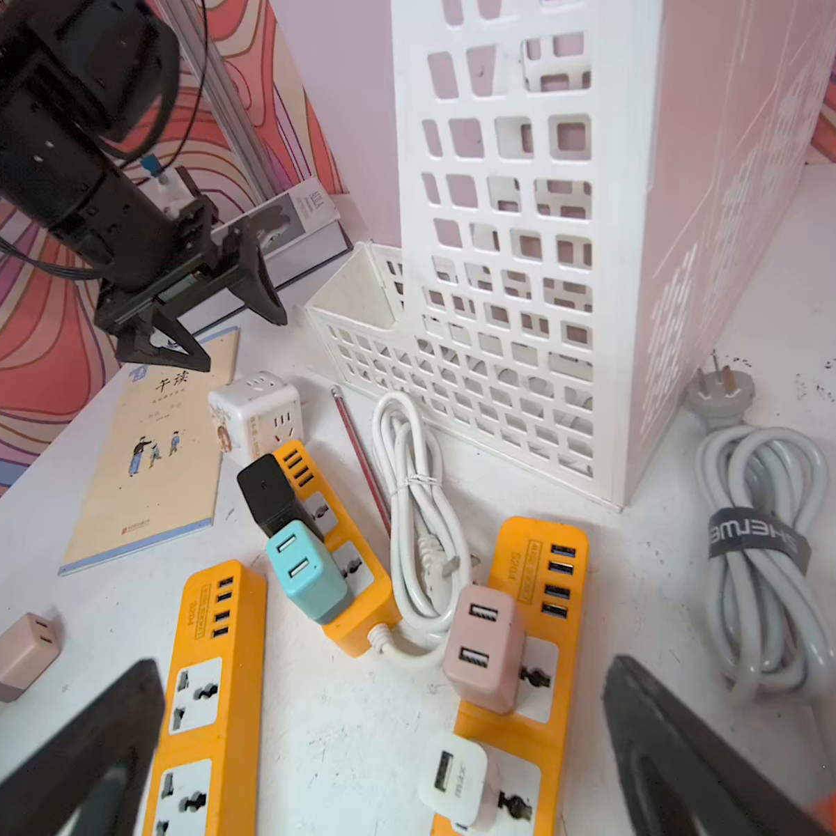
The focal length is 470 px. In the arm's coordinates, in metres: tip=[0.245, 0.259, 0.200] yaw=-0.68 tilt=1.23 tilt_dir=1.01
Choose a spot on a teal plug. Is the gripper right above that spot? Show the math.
Teal plug: pixel (311, 579)
Spot straight below the gripper: (495, 787)
Error right in the image: about -0.081 m
Error up in the image: about 0.084 m
Image right, in the arm's axes = (cos(yaw), sin(yaw)) = (cos(-0.68), sin(-0.68)) = (0.778, -0.629)
Image up, in the arm's axes = (-sin(yaw), cos(yaw)) = (0.629, 0.778)
Move = error right * image right + error up * image up = -0.081 * (0.778, -0.629) + 0.084 * (0.629, 0.778) = (-0.010, 0.116) m
New position = tip + move = (0.245, 0.259) + (-0.010, 0.116) = (0.235, 0.375) m
Distance to move = sqrt((-0.010)^2 + 0.116^2) = 0.116 m
Lined up (within 0.02 m)? 0.116 >= 0.02, so no
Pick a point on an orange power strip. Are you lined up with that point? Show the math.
Orange power strip: pixel (538, 570)
Spot straight below the gripper: (495, 787)
Error right in the image: about 0.035 m
Error up in the image: about 0.092 m
Image right, in the arm's axes = (cos(yaw), sin(yaw)) = (cos(-0.68), sin(-0.68)) = (0.778, -0.629)
Image up, in the arm's axes = (-sin(yaw), cos(yaw)) = (0.629, 0.778)
Move = error right * image right + error up * image up = 0.035 * (0.778, -0.629) + 0.092 * (0.629, 0.778) = (0.085, 0.050) m
New position = tip + move = (0.245, 0.259) + (0.085, 0.050) = (0.330, 0.309) m
Distance to move = sqrt(0.085^2 + 0.050^2) = 0.099 m
Lined up (within 0.02 m)? 0.099 >= 0.02, so no
